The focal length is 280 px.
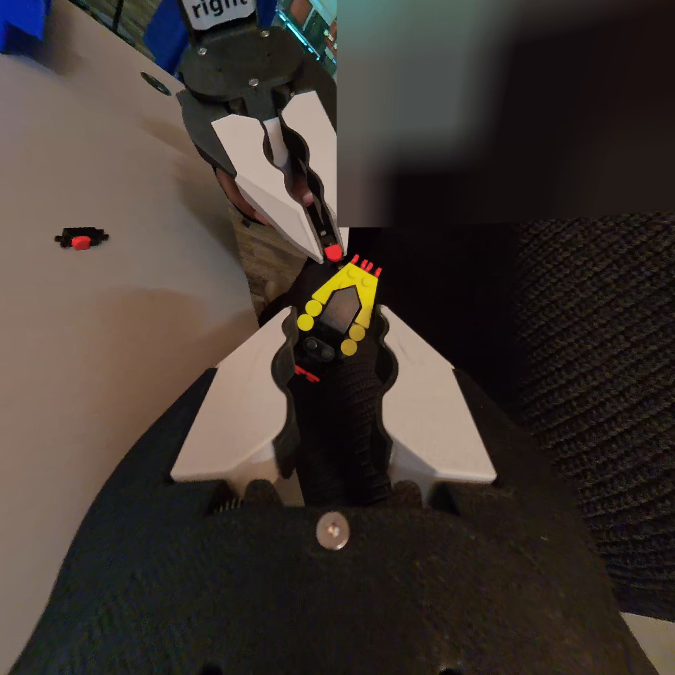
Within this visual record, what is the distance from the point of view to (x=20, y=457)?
0.105m

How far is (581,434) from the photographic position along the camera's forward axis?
0.139 meters

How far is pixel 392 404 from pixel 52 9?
53.1 centimetres

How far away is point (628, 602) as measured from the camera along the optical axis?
0.460 ft

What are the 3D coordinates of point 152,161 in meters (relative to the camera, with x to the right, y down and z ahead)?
(-0.172, -0.163, 0.263)

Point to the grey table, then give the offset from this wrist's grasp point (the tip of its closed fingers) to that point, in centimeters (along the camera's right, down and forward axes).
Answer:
(91, 347), offset (-12.2, 1.9, -1.2)

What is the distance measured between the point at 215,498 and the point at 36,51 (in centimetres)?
40.8

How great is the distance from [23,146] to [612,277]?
35.0 centimetres

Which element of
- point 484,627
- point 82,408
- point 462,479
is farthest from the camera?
point 82,408

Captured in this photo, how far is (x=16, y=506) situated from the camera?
98mm

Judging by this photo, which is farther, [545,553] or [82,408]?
[82,408]

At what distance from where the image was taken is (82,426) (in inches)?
4.79

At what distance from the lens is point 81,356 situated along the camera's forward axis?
0.447ft

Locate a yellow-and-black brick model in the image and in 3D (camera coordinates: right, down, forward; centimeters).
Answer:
(339, 310), at (0.1, -1.3, 13.5)

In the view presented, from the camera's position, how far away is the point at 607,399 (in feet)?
0.438

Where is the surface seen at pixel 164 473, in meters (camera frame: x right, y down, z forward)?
(-0.038, 0.030, 0.063)

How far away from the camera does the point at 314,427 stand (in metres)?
0.194

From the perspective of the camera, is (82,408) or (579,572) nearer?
(579,572)

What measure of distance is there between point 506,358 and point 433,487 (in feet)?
0.419
